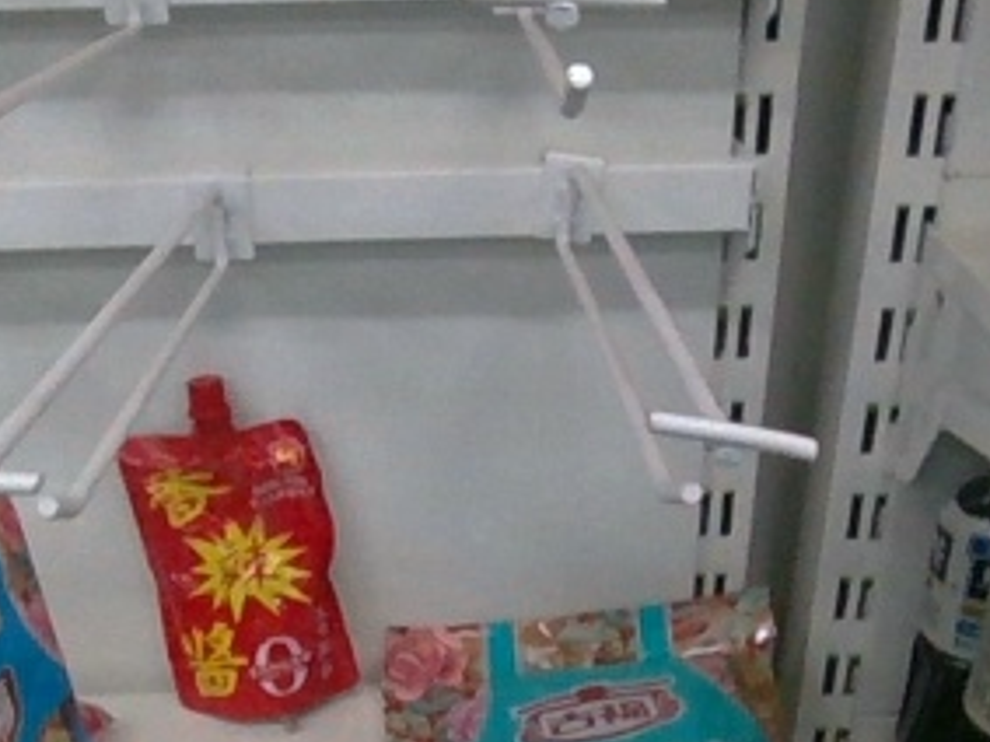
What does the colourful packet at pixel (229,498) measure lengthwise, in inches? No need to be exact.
7 in.
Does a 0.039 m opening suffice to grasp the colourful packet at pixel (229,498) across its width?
No
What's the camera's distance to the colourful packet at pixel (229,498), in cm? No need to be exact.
About 68 cm.
